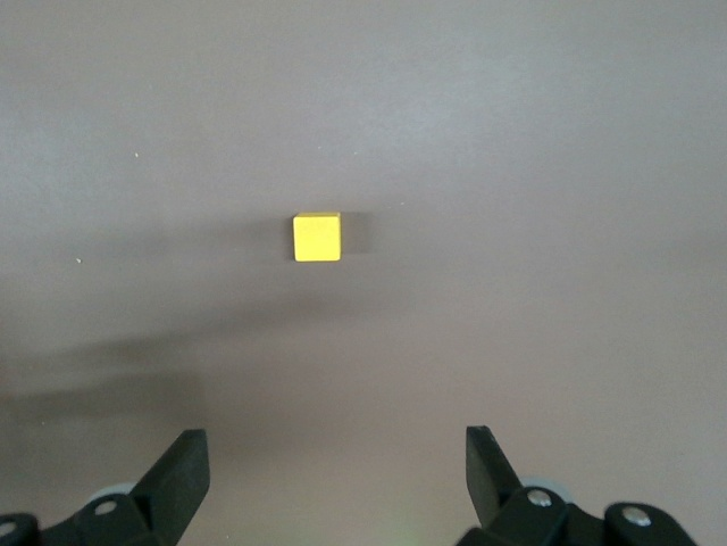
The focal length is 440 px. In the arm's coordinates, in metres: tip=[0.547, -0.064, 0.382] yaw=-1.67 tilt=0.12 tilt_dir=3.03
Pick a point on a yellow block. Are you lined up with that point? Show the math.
Yellow block: pixel (316, 230)
Spot straight below the gripper: (354, 250)
Offset right in the image ≈ -0.041 m
Offset up in the image ≈ 0.031 m
Image right, in the arm's axes = (cos(yaw), sin(yaw)) = (cos(-1.67), sin(-1.67)) = (-0.099, -0.995)
Image up, in the arm's axes = (-sin(yaw), cos(yaw)) = (0.995, -0.099)
Move = offset right × image right + offset up × image up = -0.041 × (-0.099, -0.995) + 0.031 × (0.995, -0.099) = (0.035, 0.038) m
Target = tip + move = (0.547, -0.064) + (0.035, 0.038) = (0.582, -0.026) m
Length of the move = √(0.035² + 0.038²) = 0.052 m
Lined up (within 0.02 m)? 0.052 ≥ 0.02, so no
